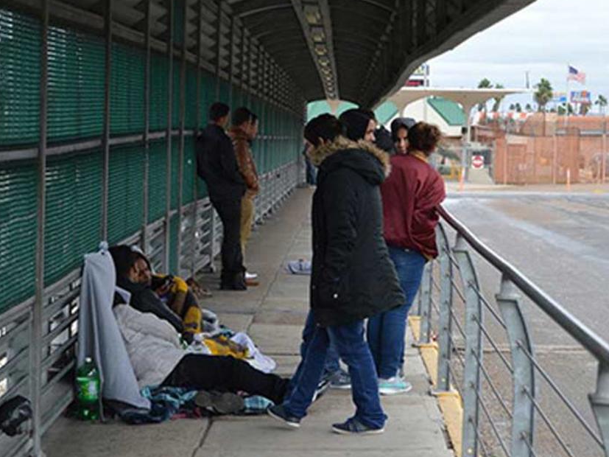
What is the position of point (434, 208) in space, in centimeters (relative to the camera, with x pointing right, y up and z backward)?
(78, 12, -720)

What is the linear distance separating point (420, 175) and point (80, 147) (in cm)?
203

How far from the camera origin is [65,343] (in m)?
6.33

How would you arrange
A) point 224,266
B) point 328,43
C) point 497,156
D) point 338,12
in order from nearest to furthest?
point 224,266 < point 338,12 < point 328,43 < point 497,156

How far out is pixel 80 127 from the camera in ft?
21.1

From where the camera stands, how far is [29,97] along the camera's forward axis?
5.28 meters

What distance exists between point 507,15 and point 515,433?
562 centimetres

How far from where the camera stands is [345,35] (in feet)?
65.7

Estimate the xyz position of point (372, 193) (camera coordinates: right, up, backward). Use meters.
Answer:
(0.34, 0.18, -6.05)

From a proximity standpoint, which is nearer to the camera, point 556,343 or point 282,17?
point 556,343

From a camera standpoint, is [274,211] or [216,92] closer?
[216,92]

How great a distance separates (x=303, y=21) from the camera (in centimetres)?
1708

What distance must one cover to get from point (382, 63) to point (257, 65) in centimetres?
307

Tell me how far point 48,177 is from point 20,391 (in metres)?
1.10

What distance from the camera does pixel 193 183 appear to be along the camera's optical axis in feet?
38.5

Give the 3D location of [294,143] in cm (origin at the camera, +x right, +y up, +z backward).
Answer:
(-27, 238, -3346)

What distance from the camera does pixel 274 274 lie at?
43.5 ft

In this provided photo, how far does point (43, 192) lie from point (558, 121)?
7022cm

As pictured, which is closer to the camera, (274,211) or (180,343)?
(180,343)

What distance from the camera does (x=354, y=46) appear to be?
21.7 meters

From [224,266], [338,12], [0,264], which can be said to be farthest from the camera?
[338,12]

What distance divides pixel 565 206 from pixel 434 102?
50526 millimetres

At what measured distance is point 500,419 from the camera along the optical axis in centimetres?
756
